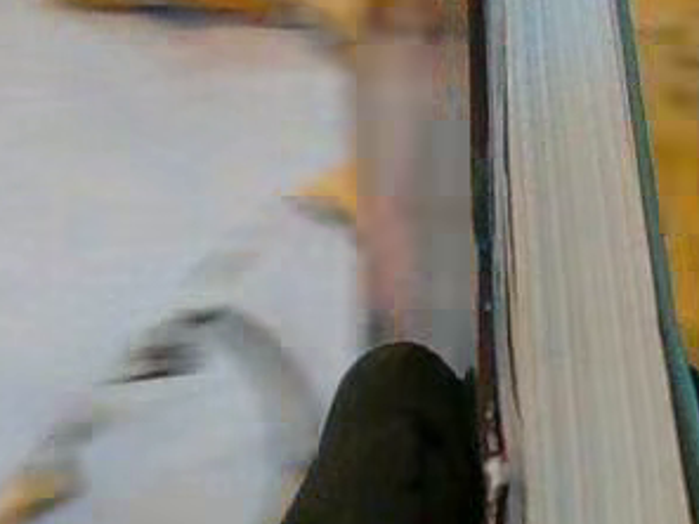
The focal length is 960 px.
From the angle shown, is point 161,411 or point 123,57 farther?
point 123,57

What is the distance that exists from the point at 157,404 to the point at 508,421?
30.0 centimetres

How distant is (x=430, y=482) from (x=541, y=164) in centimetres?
3.0

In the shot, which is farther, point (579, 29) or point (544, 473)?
point (579, 29)

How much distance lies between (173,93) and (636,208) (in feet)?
1.634

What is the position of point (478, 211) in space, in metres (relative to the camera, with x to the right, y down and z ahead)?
(0.011, -0.004, 0.082)

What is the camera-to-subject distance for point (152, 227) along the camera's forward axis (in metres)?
0.459

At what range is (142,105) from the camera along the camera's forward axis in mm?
552

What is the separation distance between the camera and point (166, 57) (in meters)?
0.591

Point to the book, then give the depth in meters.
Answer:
[589, 357], 0.073 meters

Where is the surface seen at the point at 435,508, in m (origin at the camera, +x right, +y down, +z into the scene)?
(0.006, 0.018, 0.068)

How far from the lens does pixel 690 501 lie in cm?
6.6

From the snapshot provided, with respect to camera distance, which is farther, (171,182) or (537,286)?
(171,182)

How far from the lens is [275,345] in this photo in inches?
13.88

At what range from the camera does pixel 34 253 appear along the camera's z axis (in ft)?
1.521

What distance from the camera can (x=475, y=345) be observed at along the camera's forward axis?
0.077 meters

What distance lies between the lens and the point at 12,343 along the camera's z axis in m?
0.419
